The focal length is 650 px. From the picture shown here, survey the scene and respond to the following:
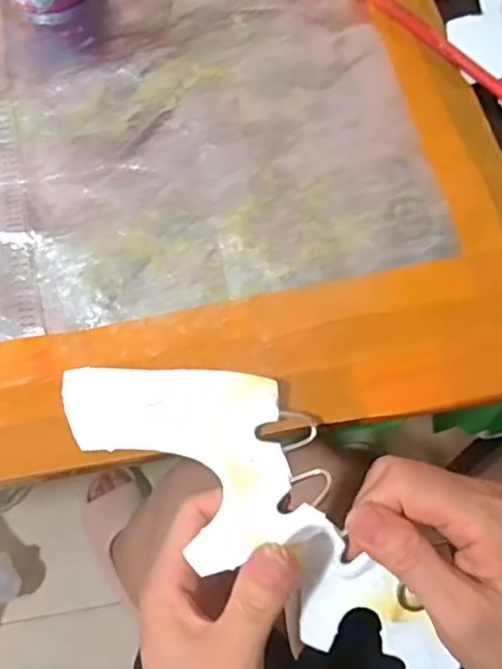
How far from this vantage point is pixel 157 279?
33.1 centimetres

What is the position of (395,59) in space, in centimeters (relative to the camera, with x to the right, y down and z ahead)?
(8.3, -15.5, 39.9)

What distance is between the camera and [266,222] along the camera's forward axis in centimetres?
34.4

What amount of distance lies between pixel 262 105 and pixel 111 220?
10.8 cm

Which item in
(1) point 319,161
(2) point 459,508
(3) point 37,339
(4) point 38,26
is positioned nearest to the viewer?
(2) point 459,508

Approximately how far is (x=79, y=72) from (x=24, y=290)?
0.461 feet

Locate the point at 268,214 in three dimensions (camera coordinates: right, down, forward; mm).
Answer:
(9, -60, 347)

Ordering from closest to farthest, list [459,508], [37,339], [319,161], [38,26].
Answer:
[459,508]
[37,339]
[319,161]
[38,26]

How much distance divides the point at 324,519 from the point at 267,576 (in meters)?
0.049

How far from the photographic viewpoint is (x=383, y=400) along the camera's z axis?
31.0 cm

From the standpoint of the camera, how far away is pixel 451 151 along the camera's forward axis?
14.75 inches

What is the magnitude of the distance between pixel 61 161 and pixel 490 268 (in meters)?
0.234

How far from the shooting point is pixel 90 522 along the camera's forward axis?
96.8 centimetres

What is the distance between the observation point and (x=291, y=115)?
1.231ft

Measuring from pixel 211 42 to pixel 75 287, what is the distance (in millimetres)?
166

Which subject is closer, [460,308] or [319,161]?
[460,308]

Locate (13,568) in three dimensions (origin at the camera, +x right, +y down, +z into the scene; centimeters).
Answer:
(-33.8, 33.3, 88.0)

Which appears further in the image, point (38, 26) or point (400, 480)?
point (38, 26)

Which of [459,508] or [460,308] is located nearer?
[459,508]

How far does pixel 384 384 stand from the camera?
1.030 ft

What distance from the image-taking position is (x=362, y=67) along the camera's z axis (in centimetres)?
39.4

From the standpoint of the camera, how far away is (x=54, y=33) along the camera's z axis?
40.5 centimetres

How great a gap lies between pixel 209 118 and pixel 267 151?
38 millimetres
